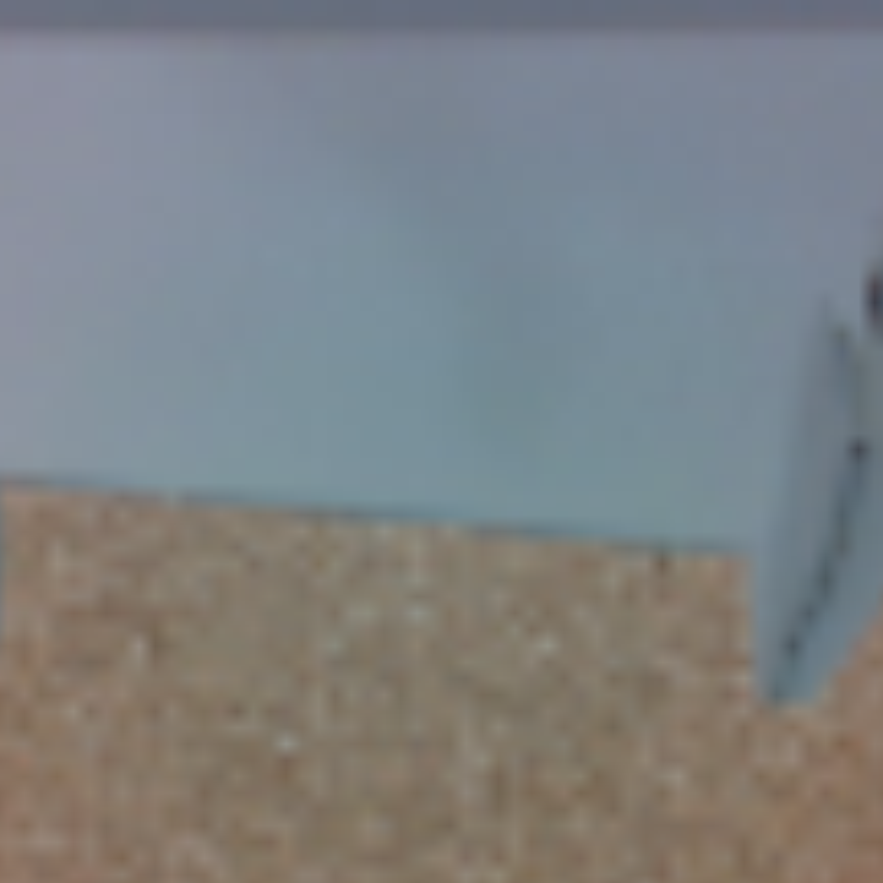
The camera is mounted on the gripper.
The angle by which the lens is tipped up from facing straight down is 48 deg.
